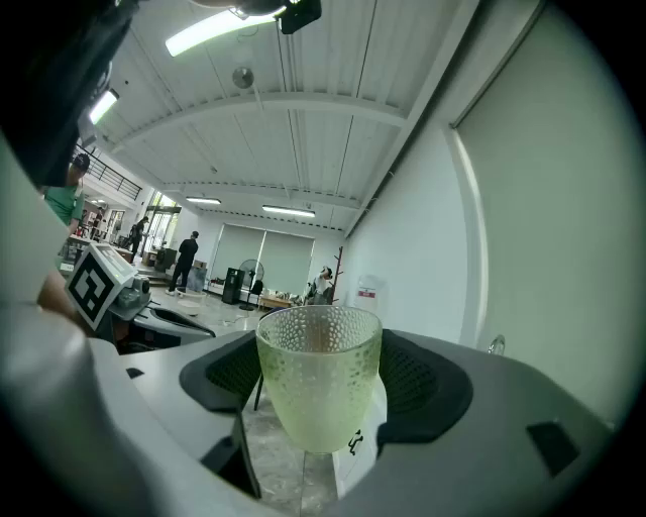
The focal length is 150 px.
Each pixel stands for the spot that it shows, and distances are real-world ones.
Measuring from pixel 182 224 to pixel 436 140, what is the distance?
20.970 feet

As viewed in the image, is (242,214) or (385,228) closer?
(385,228)

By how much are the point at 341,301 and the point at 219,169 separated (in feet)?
13.59

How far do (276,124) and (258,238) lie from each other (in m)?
3.70

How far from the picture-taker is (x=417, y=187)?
124.8 cm

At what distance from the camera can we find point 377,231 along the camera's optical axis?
227.9 centimetres

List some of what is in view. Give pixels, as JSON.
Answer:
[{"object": "stemless glass cup", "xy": [318, 369]}]

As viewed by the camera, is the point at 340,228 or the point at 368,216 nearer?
the point at 368,216

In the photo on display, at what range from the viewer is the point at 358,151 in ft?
5.92

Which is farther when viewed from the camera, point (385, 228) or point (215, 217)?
point (215, 217)

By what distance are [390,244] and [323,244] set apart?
320.0 cm

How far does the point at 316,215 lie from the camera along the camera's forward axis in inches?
159.98

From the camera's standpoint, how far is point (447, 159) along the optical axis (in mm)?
819

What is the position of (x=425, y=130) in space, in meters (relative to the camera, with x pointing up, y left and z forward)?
(1.232, -1.016, 1.095)

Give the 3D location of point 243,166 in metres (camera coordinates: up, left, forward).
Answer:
(1.611, 1.450, 2.369)

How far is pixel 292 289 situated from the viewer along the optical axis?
4592 millimetres

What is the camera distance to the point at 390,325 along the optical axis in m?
1.28

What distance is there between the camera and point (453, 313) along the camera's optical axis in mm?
640
